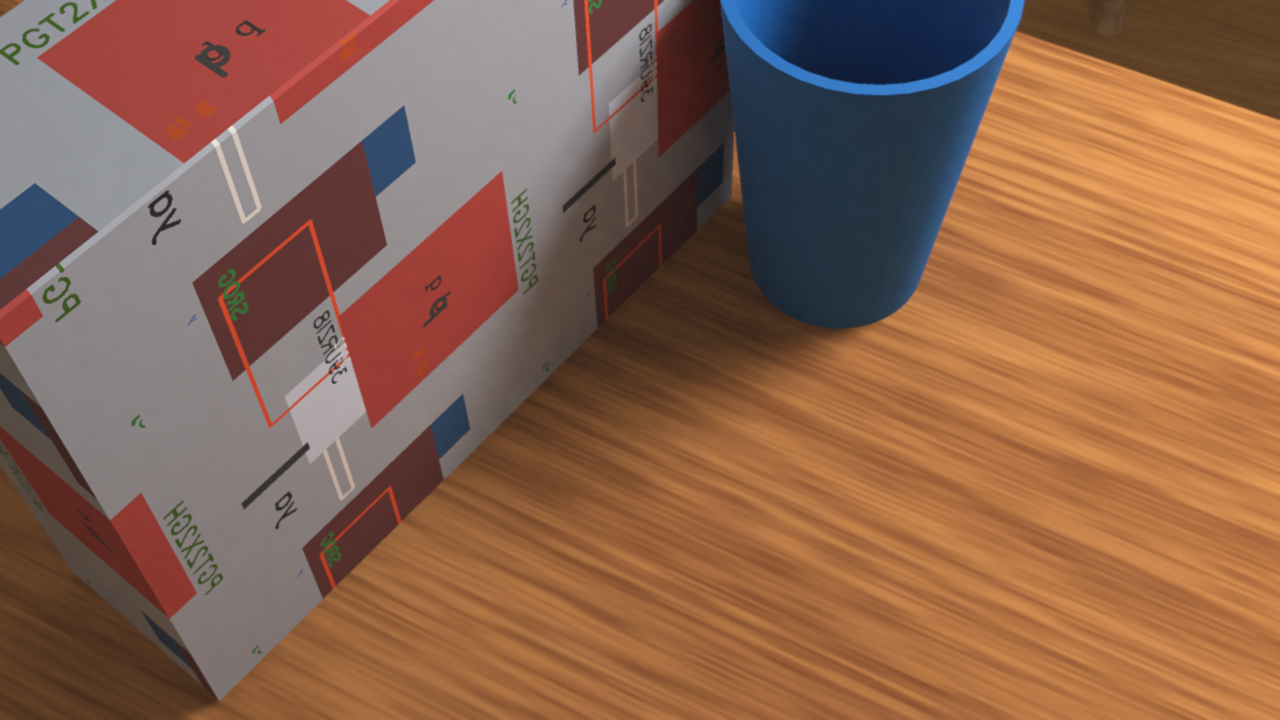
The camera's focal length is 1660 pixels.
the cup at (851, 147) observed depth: 37.9 centimeters
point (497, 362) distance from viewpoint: 41.7 centimeters
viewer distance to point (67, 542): 38.5 centimeters
